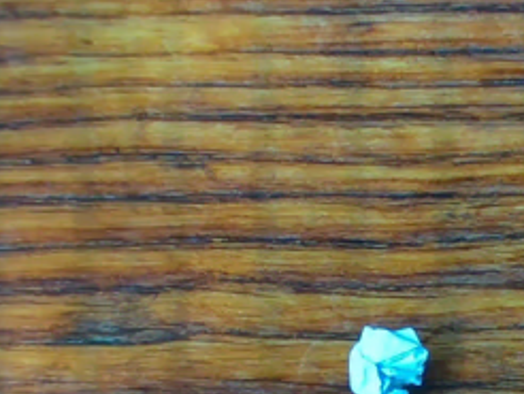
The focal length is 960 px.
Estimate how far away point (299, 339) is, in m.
0.423
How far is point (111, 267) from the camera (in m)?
0.421
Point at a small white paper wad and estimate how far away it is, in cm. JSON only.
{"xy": [388, 354], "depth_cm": 40.0}
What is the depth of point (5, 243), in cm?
42.0
